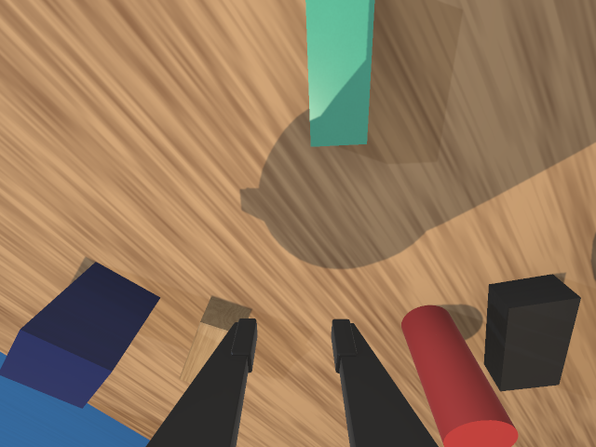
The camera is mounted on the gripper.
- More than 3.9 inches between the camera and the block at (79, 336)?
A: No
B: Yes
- B
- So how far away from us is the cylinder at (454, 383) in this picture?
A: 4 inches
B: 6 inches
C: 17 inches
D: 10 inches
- B
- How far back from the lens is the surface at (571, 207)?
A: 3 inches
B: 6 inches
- B
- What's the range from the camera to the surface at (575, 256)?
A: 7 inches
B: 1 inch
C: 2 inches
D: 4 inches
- A
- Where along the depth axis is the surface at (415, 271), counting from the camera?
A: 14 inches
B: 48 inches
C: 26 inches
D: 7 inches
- D
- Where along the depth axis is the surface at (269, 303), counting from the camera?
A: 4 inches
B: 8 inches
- B
